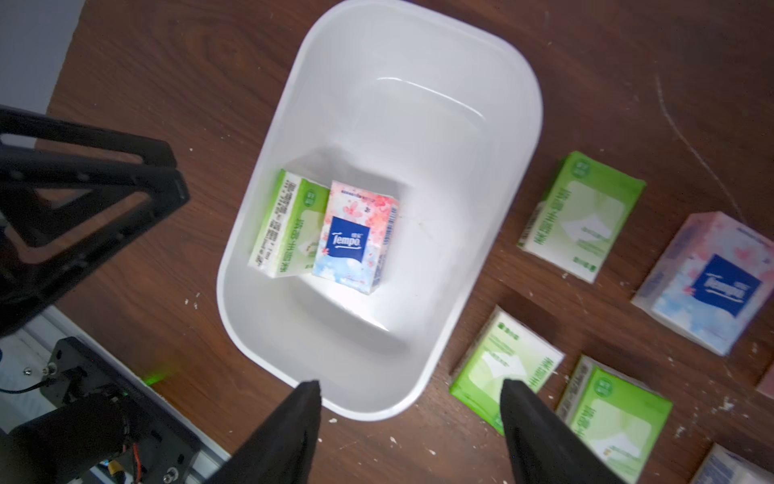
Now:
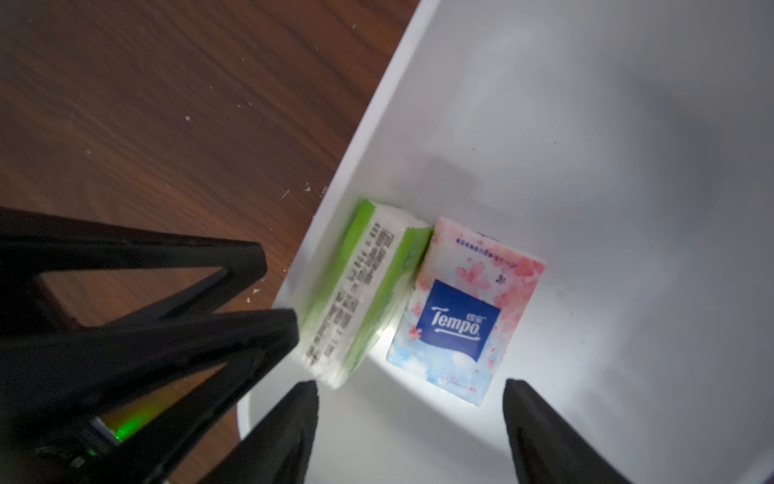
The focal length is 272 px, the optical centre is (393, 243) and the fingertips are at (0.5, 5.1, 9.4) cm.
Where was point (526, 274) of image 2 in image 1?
[381, 205]
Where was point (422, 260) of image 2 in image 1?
[325, 207]
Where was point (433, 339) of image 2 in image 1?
[335, 253]
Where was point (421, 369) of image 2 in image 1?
[331, 274]
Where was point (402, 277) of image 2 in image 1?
[308, 212]
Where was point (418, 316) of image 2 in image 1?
[326, 240]
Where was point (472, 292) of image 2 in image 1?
[353, 220]
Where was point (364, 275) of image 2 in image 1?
[283, 209]
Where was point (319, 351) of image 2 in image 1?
[262, 257]
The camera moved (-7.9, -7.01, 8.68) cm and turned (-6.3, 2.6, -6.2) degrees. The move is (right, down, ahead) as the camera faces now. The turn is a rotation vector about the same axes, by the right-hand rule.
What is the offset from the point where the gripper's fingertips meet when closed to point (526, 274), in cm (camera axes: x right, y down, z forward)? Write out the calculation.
In image 1: (381, 205)
Lens distortion: small
Corrected for the turn = (381, 205) rotated by (6.3, -2.6, 6.2) degrees = (374, 172)
Shift in x = 374 − 526 = -152 px
Pixels from centre = 374 − 393 = -19 px
Depth = (focal length × move right − pixels from centre × move ahead) ÷ shift = (272 × (-7.9) − (-19) × 8.68) ÷ (-152) = (-2148.8 − (-164.92)) ÷ (-152) = -1983.88 ÷ (-152) = 13.1 cm
Right of the camera = (x − centre x) × depth ÷ focal length = (526 − 393) × 13.1 ÷ 272 = 6.4 cm
Down from the camera = (y − centre y) × depth ÷ focal length = (274 − 243) × 13.1 ÷ 272 = 1.5 cm
From the fingertips = (right, down, depth) − fingertips = (6.4, 1.5, 13.1) − (0.5, 5.1, 9.4) = (5.9, -3.6, 3.7) cm
Is that point where the fingertips would close? no
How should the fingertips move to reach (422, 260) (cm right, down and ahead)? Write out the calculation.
In image 1: (325, 207)
Lens distortion: small
Corrected for the turn = (325, 207) rotated by (6.3, -2.6, 6.2) degrees = (316, 167)
Shift in x = 316 − 422 = -106 px
Pixels from centre = 316 − 393 = -77 px
Depth = (focal length × move right − pixels from centre × move ahead) ÷ shift = (272 × (-7.9) − (-77) × 8.68) ÷ (-106) = (-2148.8 − (-668.36)) ÷ (-106) = -1480.44 ÷ (-106) = 14.0 cm
Right of the camera = (x − centre x) × depth ÷ focal length = (422 − 393) × 14.0 ÷ 272 = 1.5 cm
Down from the camera = (y − centre y) × depth ÷ focal length = (260 − 243) × 14.0 ÷ 272 = 0.9 cm
From the fingertips = (right, down, depth) − fingertips = (1.5, 0.9, 14.0) − (0.5, 5.1, 9.4) = (1.0, -4.2, 4.6) cm
Is that point where the fingertips would close? no
